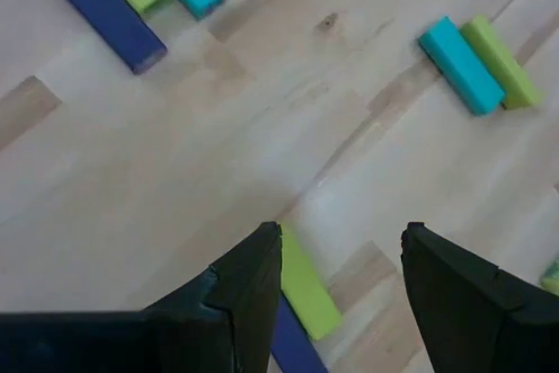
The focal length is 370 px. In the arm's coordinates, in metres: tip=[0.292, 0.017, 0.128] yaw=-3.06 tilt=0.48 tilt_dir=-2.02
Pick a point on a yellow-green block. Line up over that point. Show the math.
Yellow-green block: pixel (523, 97)
Spot straight below the gripper: (272, 214)
Offset right in the picture ≈ 0.180 m
Offset up in the picture ≈ 0.085 m
Picture right, in the arm's axes = (cos(yaw), sin(yaw)) = (cos(-3.06), sin(-3.06)) = (-0.997, -0.082)
Picture up, in the arm's axes = (-sin(yaw), cos(yaw)) = (0.082, -0.997)
Move = offset right * picture right + offset up * picture up = 0.180 * (-0.997, -0.082) + 0.085 * (0.082, -0.997) = (-0.172, -0.100) m
Target = tip + move = (0.292, 0.017) + (-0.172, -0.100) = (0.120, -0.083) m
Length of the move = sqrt((-0.172)^2 + (-0.100)^2) = 0.199 m
Lined up before moving (within 0.02 m)? 0.199 >= 0.02, so no
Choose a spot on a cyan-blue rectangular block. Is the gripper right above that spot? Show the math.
Cyan-blue rectangular block: pixel (443, 42)
Spot straight below the gripper: (272, 214)
Offset right in the picture ≈ 0.118 m
Offset up in the picture ≈ 0.123 m
Picture right, in the arm's axes = (cos(yaw), sin(yaw)) = (cos(-3.06), sin(-3.06)) = (-0.997, -0.082)
Picture up, in the arm's axes = (-sin(yaw), cos(yaw)) = (0.082, -0.997)
Move = offset right * picture right + offset up * picture up = 0.118 * (-0.997, -0.082) + 0.123 * (0.082, -0.997) = (-0.108, -0.132) m
Target = tip + move = (0.292, 0.017) + (-0.108, -0.132) = (0.184, -0.115) m
Length of the move = sqrt((-0.108)^2 + (-0.132)^2) = 0.171 m
Lined up (within 0.02 m)? 0.171 >= 0.02, so no
